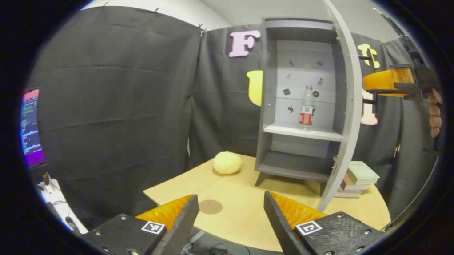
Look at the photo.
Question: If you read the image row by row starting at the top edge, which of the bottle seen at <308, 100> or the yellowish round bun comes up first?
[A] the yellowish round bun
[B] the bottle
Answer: B

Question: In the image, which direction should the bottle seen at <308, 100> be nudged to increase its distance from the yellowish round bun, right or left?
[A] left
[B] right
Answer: B

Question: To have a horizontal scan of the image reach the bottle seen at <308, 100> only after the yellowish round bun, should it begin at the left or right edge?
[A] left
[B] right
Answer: A

